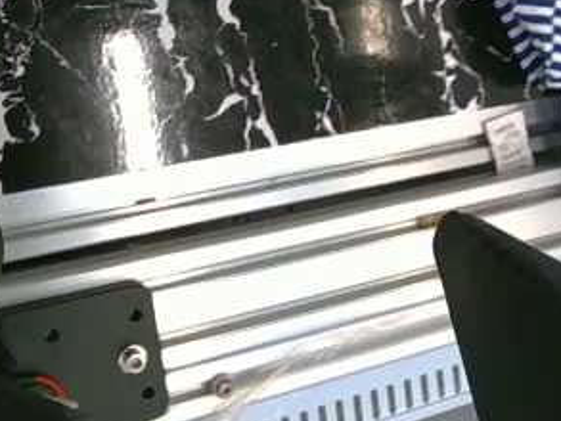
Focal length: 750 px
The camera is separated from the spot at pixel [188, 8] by 36 cm.
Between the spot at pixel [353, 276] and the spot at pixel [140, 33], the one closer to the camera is the spot at pixel [140, 33].
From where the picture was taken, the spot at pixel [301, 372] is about 41 cm away.
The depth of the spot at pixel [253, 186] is 39 cm.
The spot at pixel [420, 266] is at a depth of 43 cm.
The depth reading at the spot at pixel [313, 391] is 42 cm.
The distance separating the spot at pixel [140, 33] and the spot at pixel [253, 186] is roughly 10 cm.
